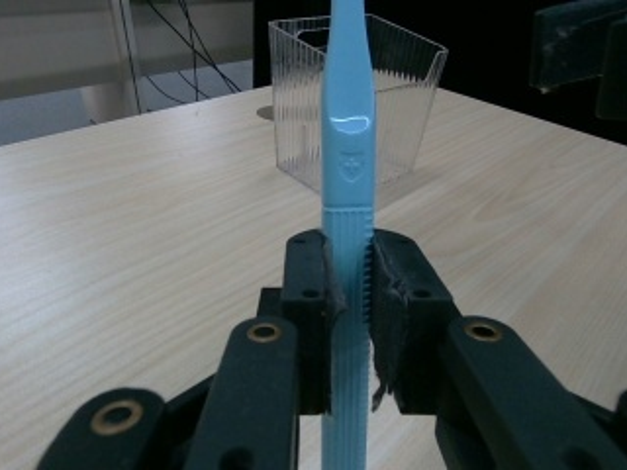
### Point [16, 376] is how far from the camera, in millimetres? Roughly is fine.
192

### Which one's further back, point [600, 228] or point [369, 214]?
point [600, 228]

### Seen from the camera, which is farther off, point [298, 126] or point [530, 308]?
point [298, 126]

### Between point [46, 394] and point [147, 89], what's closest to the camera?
point [46, 394]

